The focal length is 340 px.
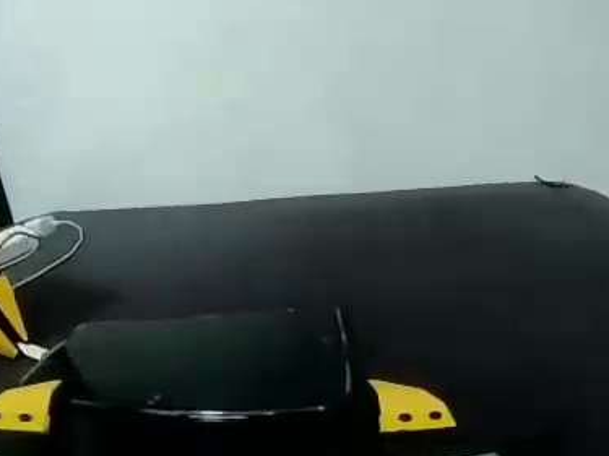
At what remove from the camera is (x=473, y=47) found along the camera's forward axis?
34.1 centimetres

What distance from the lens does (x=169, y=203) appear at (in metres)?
0.58

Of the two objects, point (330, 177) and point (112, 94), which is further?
point (112, 94)

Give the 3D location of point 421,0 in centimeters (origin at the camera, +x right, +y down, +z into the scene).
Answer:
(16.2, -27.1, 33.9)

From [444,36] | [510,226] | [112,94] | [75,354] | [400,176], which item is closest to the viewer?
[75,354]

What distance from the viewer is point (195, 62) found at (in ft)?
1.51

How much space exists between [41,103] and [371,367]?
2.864 feet

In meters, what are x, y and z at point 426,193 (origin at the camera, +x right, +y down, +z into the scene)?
(0.149, -0.040, 0.398)

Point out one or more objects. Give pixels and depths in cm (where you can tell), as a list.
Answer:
- plain pale wall (353, 17): 37.4 cm
- thin white cable (80, 232)

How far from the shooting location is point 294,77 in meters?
0.43

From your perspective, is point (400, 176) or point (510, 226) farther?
point (400, 176)

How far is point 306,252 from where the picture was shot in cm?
27.6

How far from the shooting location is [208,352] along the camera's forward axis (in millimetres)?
118

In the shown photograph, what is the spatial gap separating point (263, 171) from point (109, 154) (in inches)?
13.29

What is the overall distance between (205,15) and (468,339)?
1.683 ft

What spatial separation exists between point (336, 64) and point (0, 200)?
1069 millimetres

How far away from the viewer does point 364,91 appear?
40.9 centimetres

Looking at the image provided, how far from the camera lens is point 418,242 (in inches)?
10.39
